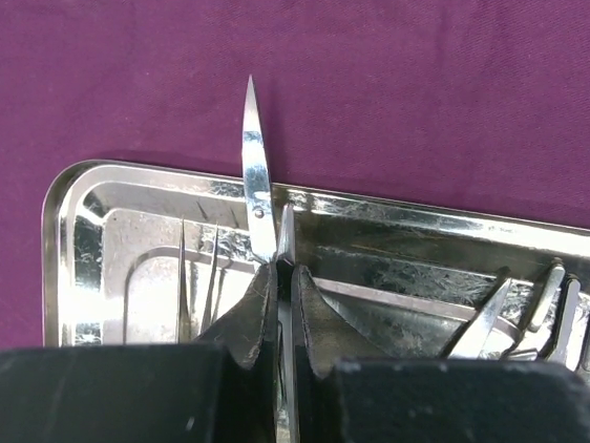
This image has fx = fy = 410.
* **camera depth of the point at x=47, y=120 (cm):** 18.3
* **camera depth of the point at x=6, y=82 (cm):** 18.6
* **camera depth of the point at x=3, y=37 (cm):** 18.2
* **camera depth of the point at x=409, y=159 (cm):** 13.9
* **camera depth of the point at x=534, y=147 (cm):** 12.7
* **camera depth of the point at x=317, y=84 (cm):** 14.4
